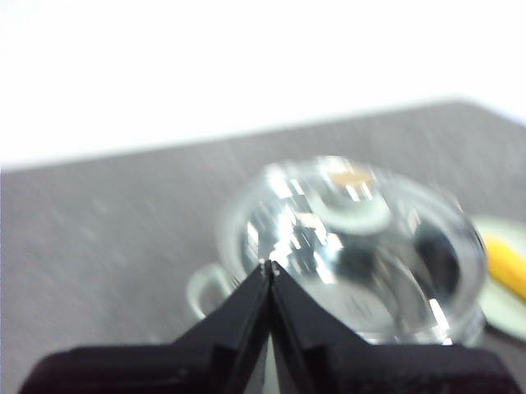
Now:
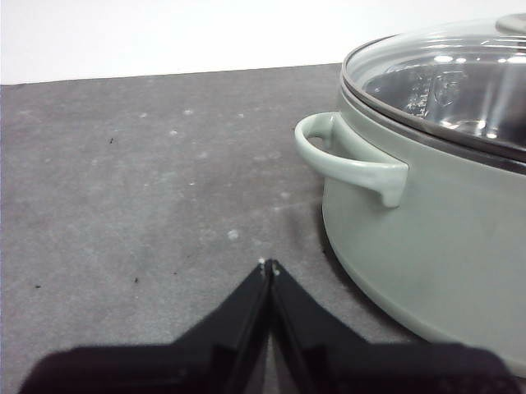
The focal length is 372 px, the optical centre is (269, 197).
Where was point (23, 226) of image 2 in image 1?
out of view
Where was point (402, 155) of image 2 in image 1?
hidden
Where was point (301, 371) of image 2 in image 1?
on the gripper
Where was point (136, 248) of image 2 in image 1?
hidden
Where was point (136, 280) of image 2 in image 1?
out of view
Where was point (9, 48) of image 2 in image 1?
out of view
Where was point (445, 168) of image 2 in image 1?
hidden
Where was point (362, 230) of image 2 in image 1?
hidden
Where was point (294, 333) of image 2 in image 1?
on the gripper
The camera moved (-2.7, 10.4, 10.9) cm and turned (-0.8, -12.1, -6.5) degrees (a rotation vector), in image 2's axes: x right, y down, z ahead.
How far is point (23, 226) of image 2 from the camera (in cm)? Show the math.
Same point in image 1: out of view, so can't triangulate
Estimated depth ≈ 33.8 cm
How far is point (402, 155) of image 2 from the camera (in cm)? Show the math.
Same point in image 1: hidden, so can't triangulate
Estimated depth ≈ 17.7 cm
